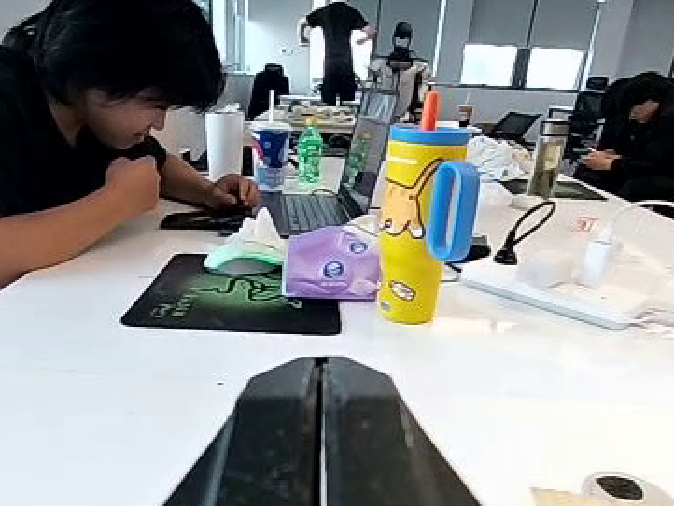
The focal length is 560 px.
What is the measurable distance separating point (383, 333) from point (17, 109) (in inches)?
24.87

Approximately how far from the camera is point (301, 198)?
49.98 inches

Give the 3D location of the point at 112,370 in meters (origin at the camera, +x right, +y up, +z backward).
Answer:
(-0.205, -0.107, -0.498)

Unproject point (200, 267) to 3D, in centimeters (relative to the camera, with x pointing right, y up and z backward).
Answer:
(-19.4, -2.2, -79.9)

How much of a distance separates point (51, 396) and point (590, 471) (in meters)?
0.425

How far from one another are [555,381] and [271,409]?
20.61 inches

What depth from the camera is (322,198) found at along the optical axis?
4.201 feet

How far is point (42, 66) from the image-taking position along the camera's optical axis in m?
0.889

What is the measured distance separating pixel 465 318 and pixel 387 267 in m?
0.118

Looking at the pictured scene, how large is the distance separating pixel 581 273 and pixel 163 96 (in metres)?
0.673

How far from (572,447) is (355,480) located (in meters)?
0.429

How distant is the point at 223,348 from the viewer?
559 millimetres

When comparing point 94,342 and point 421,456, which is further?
point 94,342

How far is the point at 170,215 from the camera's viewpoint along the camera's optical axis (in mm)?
1038

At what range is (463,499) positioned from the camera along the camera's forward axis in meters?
0.062

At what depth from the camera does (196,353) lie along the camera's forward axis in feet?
1.775

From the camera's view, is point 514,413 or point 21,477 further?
point 514,413

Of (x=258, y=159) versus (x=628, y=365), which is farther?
(x=258, y=159)

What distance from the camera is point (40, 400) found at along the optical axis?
1.436 feet

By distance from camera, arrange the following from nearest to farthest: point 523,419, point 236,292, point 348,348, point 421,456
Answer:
point 421,456
point 523,419
point 348,348
point 236,292

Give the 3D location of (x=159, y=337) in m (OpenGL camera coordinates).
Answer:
(-0.185, -0.087, -0.573)

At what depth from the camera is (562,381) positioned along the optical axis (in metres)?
0.538

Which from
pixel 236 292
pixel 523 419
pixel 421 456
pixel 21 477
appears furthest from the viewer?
pixel 236 292
